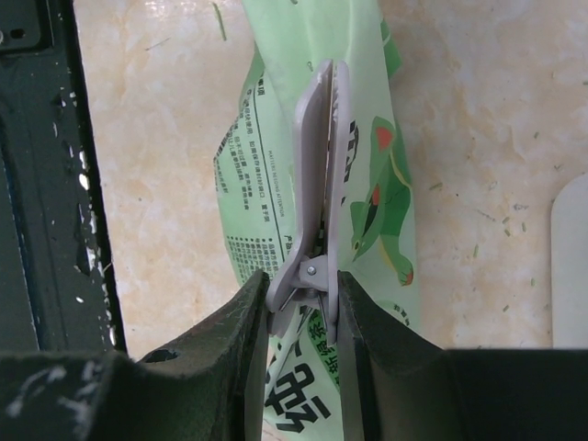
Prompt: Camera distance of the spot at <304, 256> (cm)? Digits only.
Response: 12.9

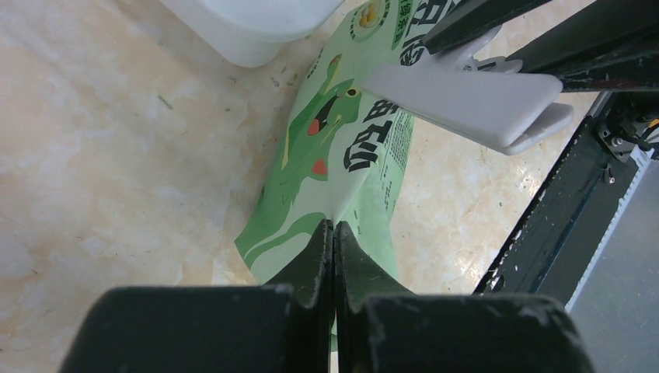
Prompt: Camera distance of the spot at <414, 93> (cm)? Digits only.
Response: 13.7

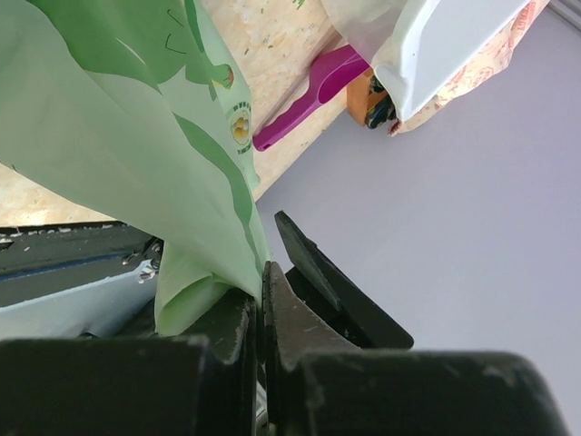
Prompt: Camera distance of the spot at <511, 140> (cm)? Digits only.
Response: 83.0

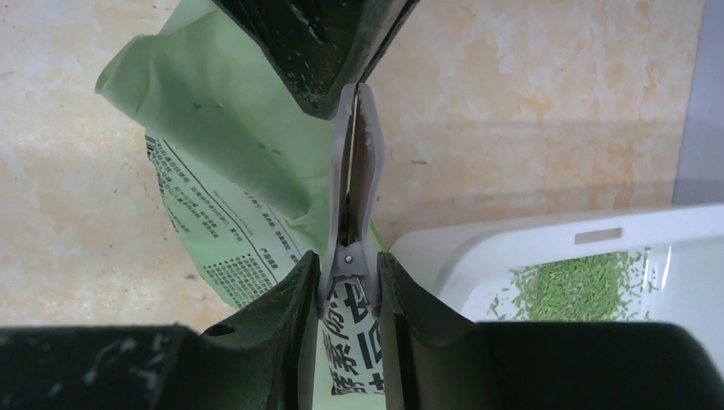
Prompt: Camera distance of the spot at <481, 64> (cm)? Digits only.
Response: 33.7

